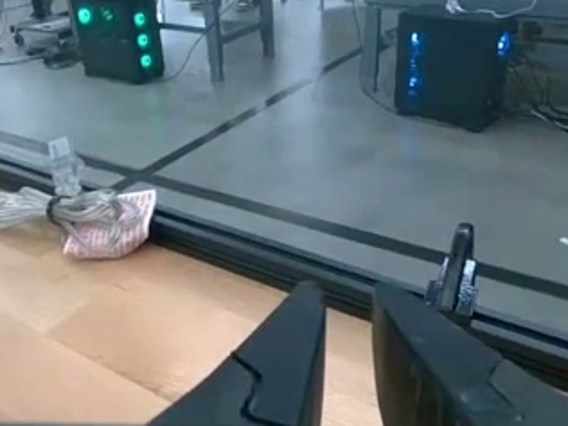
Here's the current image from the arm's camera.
Let me know the depth of the point at column 525, row 112.
around 2.57 m
Identify the one closer to the camera: the point at column 128, row 128 or the point at column 310, row 33.
the point at column 128, row 128
Report the depth value at the point at column 166, row 44.
around 3.71 m
Which object, the point at column 88, row 394 or the point at column 545, row 265, has more distance to the camera?
the point at column 545, row 265
The point at column 310, row 33 to the point at column 545, row 265, how far?
around 2.55 m
please estimate depth for the point at column 432, row 71
around 2.50 m
